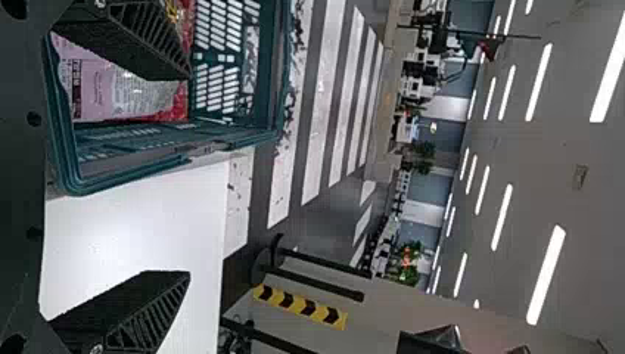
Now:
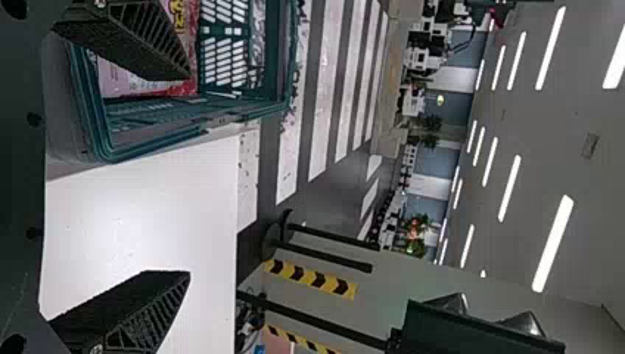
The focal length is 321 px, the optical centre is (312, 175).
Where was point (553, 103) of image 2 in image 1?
[543, 135]
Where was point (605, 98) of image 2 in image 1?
[593, 131]
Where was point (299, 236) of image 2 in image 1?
[290, 262]
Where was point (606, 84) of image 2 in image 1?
[593, 118]
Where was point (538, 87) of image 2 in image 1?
[528, 118]
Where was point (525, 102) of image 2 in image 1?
[516, 132]
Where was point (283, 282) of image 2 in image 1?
[272, 309]
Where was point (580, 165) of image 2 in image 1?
[570, 196]
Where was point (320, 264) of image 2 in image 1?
[310, 291]
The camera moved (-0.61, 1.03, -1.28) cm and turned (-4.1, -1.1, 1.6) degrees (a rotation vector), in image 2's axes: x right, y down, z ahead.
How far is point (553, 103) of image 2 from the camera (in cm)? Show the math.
Same point in image 1: (543, 135)
Lens distortion: small
With the camera's turn undone = (543, 135) rotated by (4.1, 1.1, -1.6) degrees = (554, 104)
Disparity in x = 554 − 553 = 1 px, too small to triangulate
Depth ≈ 454.4 cm
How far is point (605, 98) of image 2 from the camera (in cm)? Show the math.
Same point in image 1: (593, 131)
Lens distortion: small
With the camera's turn undone = (593, 131) rotated by (4.1, 1.1, -1.6) degrees = (606, 98)
Disparity in x = 606 − 605 = 1 px, too small to triangulate
Depth ≈ 321.4 cm
